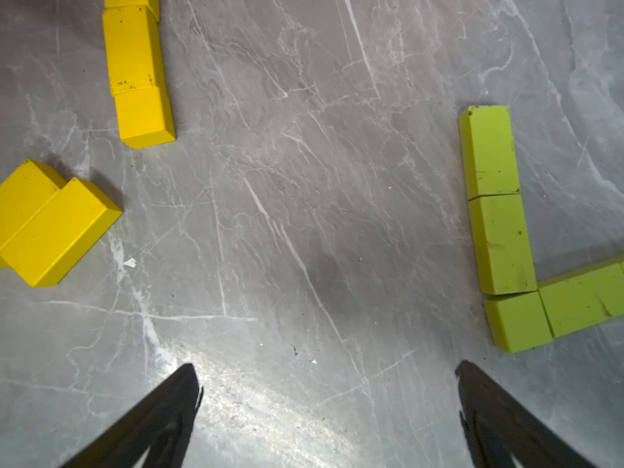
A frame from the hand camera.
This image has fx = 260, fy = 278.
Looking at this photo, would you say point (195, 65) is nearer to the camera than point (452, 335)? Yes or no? No.
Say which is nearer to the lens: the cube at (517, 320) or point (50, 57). The cube at (517, 320).
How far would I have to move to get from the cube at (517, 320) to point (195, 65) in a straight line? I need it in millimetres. Approx. 278 mm.
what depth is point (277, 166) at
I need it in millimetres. Approx. 190 mm.
